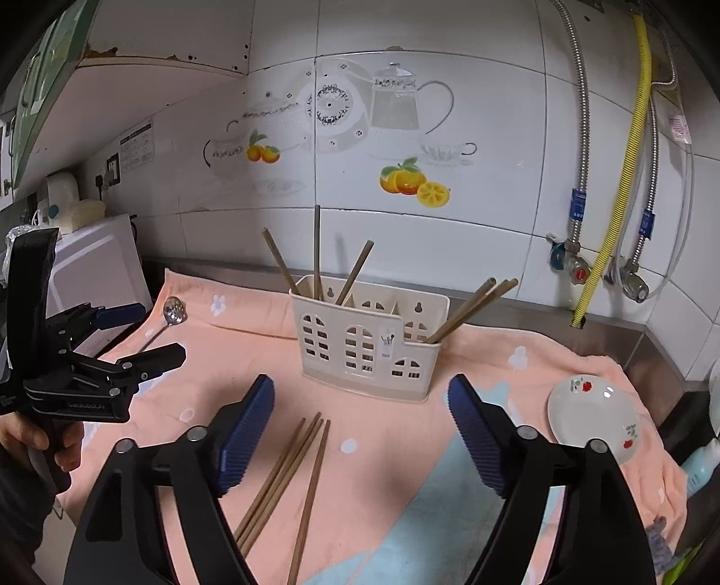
The photo places the white floral plate @ (x=586, y=409) at a depth of 30.7 centimetres.
From the image, the width of the utensil holder @ (x=363, y=346) is estimated at 18.5 centimetres.
The photo places the utensil holder @ (x=363, y=346) at a depth of 33.7 centimetres.
